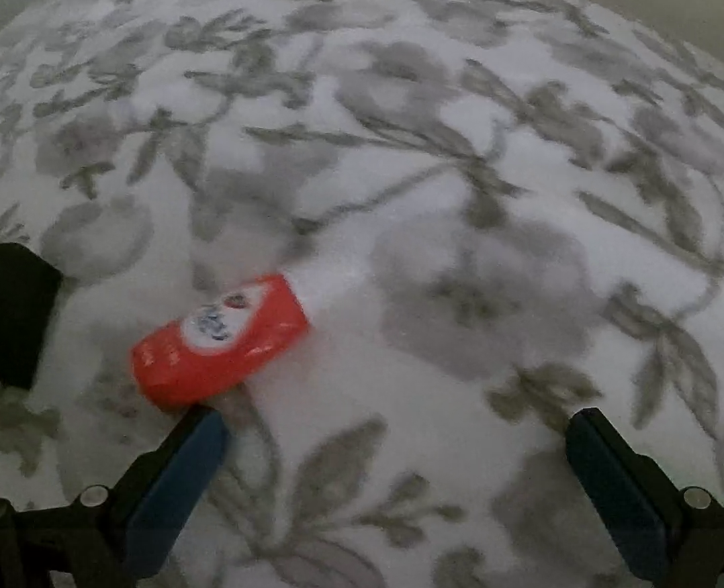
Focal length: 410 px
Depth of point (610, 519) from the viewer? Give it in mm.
73 mm from the camera.
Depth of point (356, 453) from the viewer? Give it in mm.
109 mm from the camera.
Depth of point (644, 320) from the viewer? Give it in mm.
116 mm from the camera.
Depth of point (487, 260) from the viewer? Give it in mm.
127 mm from the camera.
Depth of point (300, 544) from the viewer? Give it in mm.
98 mm from the camera.
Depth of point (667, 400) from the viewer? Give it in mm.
106 mm from the camera.
